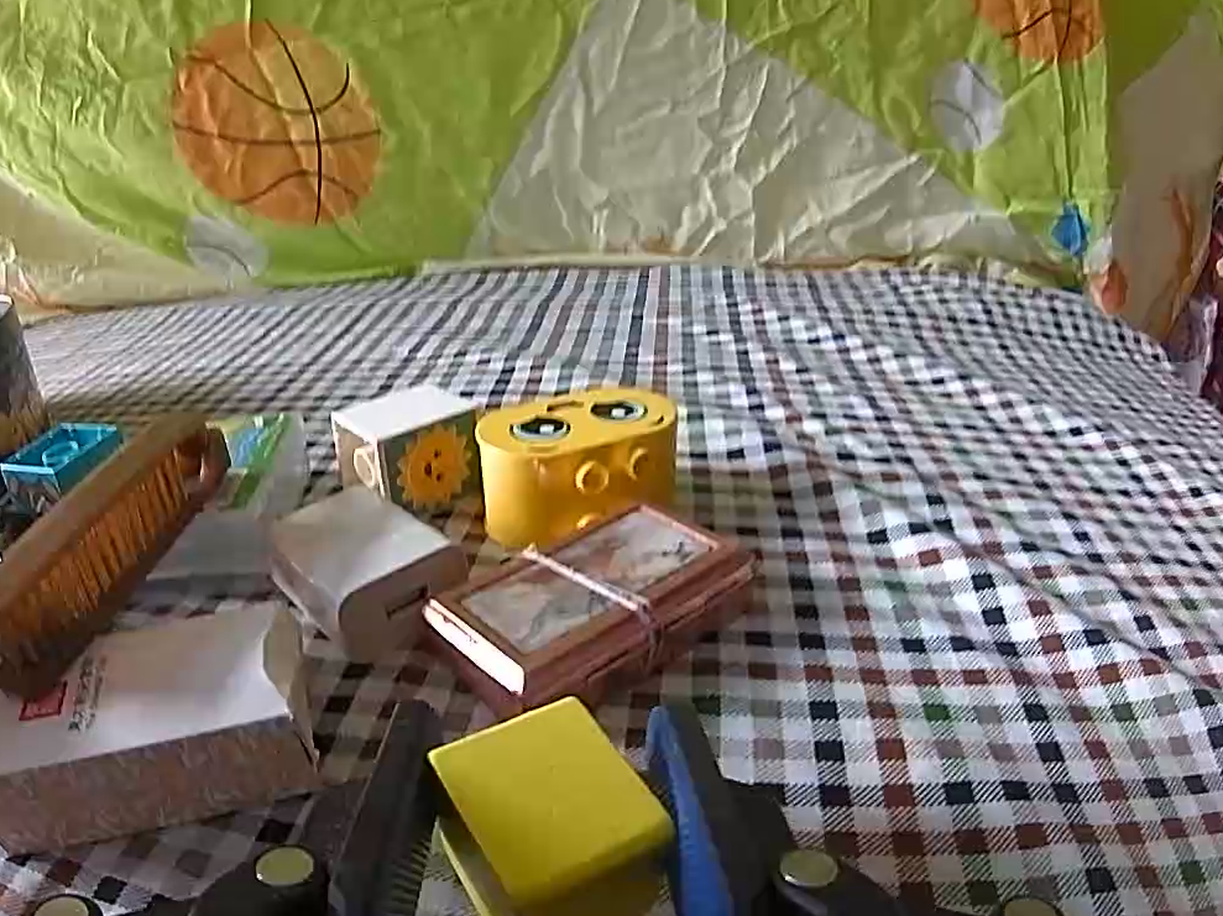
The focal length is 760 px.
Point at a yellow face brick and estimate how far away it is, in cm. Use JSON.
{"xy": [575, 461], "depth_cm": 20.7}
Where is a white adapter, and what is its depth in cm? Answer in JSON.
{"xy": [365, 572], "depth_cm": 17.6}
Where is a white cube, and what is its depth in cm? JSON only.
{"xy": [408, 449], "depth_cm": 22.5}
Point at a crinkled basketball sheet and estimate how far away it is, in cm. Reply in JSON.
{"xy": [408, 47], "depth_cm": 42.3}
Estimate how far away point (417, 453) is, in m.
0.228
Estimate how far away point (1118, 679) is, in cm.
15.0
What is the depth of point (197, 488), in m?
0.190
